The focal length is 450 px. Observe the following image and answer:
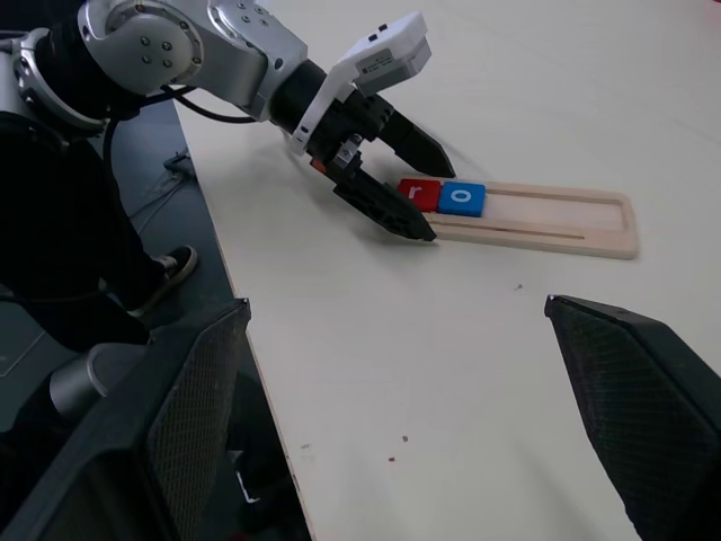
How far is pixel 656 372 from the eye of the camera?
67 mm

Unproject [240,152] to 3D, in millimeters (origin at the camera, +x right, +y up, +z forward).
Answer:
(-100, 102, 386)

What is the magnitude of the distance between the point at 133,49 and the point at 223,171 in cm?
12.6

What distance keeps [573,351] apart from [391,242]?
0.684 feet

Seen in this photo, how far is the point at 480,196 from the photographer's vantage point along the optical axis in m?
0.310

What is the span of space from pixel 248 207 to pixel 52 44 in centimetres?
15.5

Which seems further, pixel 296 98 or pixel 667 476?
pixel 296 98

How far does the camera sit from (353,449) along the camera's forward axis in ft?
0.719

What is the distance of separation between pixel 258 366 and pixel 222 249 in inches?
3.97

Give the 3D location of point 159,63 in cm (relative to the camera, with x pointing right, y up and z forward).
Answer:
(-11.7, 12.4, 26.4)

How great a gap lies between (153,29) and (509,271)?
0.251 meters

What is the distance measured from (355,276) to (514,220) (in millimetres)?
115

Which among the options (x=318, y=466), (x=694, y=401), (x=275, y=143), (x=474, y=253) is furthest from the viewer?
(x=275, y=143)

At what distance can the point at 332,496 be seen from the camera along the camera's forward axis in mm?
207

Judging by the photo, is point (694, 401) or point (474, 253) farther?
point (474, 253)

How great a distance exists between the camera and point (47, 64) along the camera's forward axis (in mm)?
274

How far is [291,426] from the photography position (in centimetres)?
23.0

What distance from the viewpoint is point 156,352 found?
0.233ft

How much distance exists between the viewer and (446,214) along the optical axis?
309mm

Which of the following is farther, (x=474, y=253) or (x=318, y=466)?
(x=474, y=253)

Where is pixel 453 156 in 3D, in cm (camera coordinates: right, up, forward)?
(7.7, 9.0, 35.0)

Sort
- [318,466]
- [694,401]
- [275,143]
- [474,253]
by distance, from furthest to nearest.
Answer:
[275,143], [474,253], [318,466], [694,401]

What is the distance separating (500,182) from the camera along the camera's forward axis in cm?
32.4
